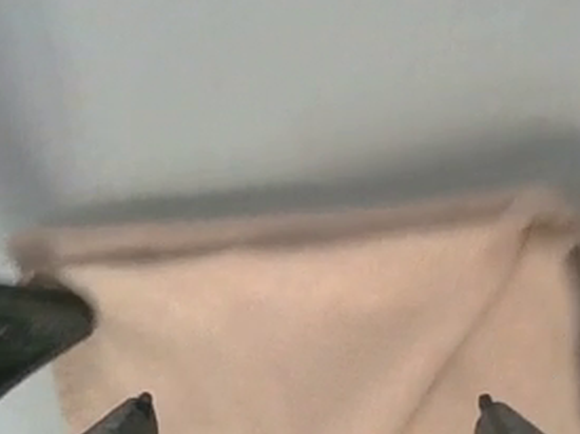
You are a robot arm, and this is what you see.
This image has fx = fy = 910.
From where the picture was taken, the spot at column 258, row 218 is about 0.27 meters away.
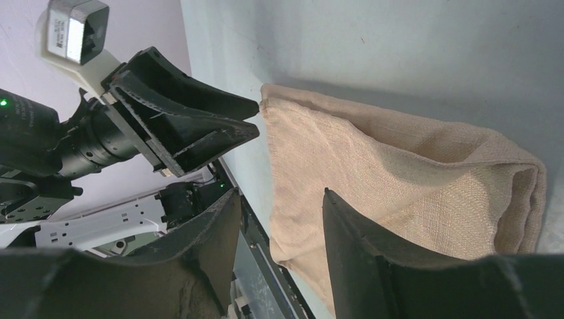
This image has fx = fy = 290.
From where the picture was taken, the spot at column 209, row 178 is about 0.67 meters away.
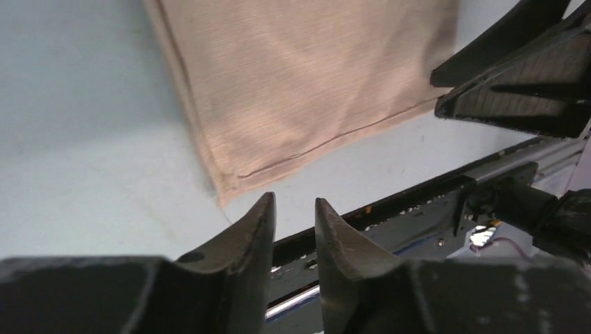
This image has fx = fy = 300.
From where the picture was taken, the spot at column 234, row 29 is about 0.18 meters away.
